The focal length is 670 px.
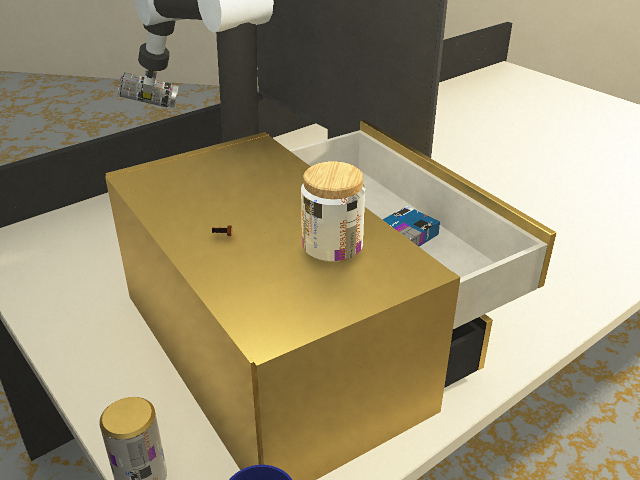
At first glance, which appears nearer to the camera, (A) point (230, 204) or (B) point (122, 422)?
(B) point (122, 422)

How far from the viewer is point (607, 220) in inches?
55.23

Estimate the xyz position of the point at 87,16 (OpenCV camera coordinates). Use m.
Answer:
(-1.316, -1.265, 3.778)

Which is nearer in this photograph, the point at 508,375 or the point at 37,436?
the point at 508,375

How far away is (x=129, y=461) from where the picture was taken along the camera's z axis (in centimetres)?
80.5

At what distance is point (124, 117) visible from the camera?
3.491 metres

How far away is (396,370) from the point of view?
854 millimetres

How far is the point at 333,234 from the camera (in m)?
0.829

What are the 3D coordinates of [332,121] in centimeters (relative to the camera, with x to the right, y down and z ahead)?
(2.8, -26.1, 147.1)

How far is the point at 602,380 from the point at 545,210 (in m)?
0.761

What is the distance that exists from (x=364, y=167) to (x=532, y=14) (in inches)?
97.95

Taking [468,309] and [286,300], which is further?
[468,309]

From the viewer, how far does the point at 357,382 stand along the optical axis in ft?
2.689

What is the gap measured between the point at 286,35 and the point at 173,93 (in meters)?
0.402

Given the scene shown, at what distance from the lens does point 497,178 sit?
1.555 metres

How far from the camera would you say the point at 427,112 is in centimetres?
123.7

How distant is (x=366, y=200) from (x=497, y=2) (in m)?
2.545
